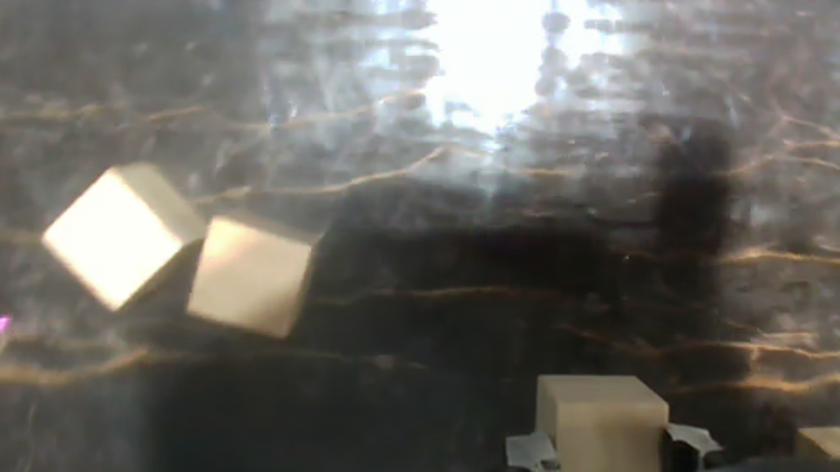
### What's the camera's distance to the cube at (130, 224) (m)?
0.223 meters

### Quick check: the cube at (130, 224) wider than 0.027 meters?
yes

